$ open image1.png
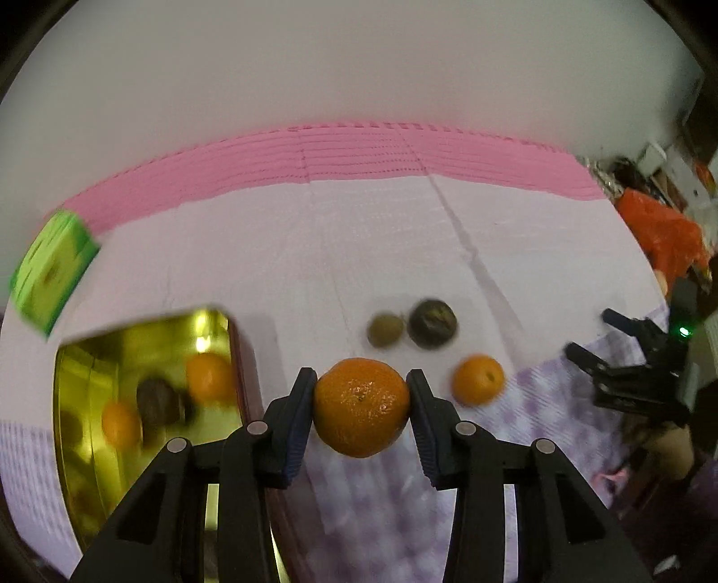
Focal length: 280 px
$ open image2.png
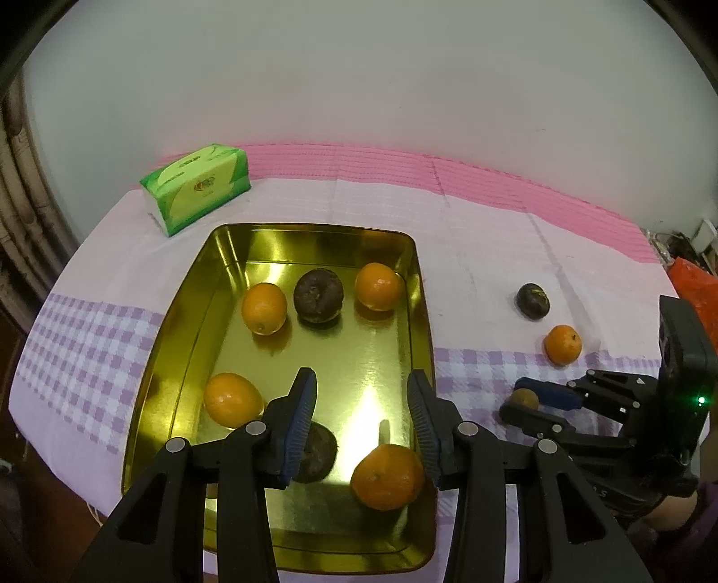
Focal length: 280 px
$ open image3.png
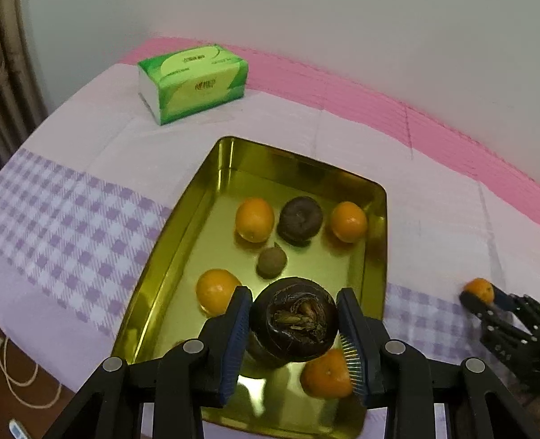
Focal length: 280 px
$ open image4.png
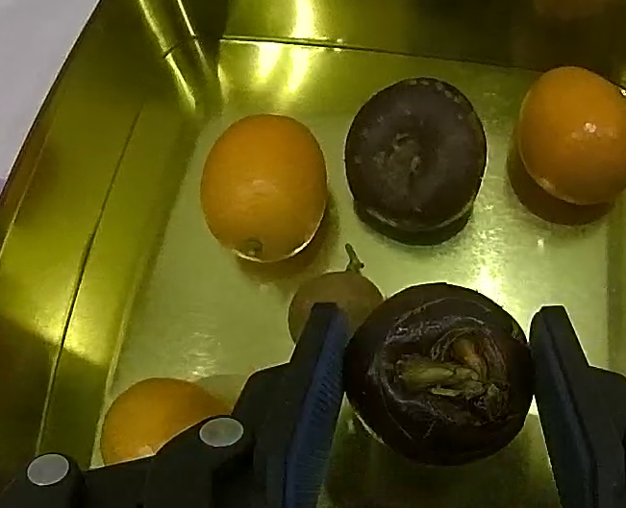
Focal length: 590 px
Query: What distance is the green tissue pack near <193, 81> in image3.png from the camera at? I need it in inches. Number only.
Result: 12.0
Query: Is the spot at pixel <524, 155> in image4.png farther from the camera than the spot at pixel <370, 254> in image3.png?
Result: no
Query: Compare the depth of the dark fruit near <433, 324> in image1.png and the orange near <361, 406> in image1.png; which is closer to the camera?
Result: orange
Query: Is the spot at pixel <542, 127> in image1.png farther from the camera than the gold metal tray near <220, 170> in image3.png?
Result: yes
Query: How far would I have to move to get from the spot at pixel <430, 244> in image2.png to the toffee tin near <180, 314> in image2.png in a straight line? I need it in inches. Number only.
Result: 9.9
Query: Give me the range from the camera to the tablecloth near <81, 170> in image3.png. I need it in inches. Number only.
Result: 10.6
